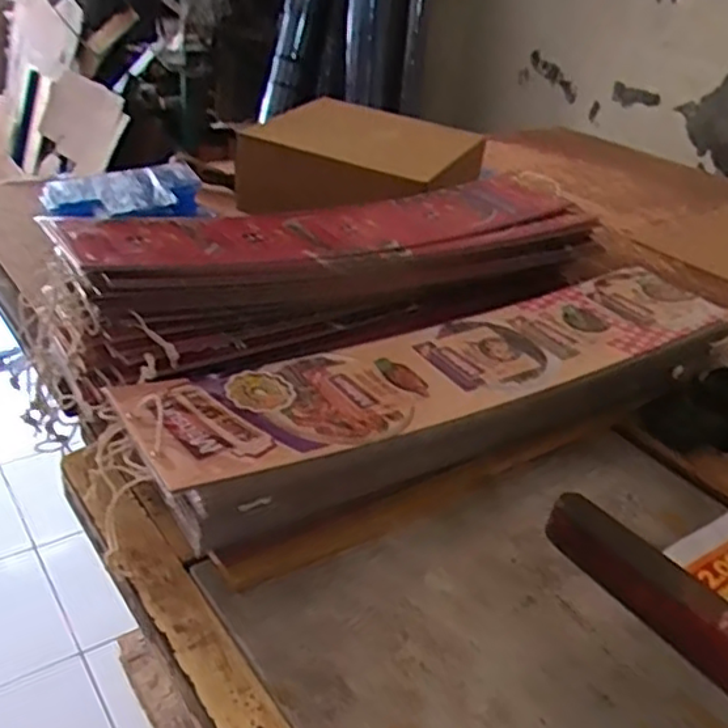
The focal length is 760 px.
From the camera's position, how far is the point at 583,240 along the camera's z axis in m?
0.848

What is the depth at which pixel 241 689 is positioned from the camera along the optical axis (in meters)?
0.442

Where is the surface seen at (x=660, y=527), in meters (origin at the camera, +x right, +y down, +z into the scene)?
(0.237, 0.130, 0.611)

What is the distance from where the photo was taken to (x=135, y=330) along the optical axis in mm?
598

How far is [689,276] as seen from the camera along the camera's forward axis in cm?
100.5

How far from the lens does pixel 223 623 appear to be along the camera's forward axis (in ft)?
1.568

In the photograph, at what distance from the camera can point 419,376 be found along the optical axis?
0.639 meters

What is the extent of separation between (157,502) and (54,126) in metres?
2.425

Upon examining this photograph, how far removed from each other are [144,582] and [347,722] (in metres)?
0.164

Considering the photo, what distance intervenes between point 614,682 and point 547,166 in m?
1.087

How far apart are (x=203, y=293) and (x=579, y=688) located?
0.399 metres

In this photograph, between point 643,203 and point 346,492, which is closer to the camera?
point 346,492

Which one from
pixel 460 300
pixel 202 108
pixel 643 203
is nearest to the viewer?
pixel 460 300

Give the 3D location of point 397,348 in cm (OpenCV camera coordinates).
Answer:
(2.9, -1.3, 66.4)

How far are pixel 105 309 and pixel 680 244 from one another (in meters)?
0.918

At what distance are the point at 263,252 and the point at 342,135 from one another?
1.519 ft

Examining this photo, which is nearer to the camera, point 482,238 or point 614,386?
point 614,386

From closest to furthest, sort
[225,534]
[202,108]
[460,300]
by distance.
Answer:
[225,534], [460,300], [202,108]

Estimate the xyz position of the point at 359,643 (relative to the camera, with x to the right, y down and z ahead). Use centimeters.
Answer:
(-0.3, 17.3, 47.2)

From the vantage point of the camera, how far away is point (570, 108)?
2.183 m

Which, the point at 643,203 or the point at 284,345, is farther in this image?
the point at 643,203

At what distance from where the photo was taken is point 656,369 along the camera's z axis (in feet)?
2.340

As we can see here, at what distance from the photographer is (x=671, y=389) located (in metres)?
0.743
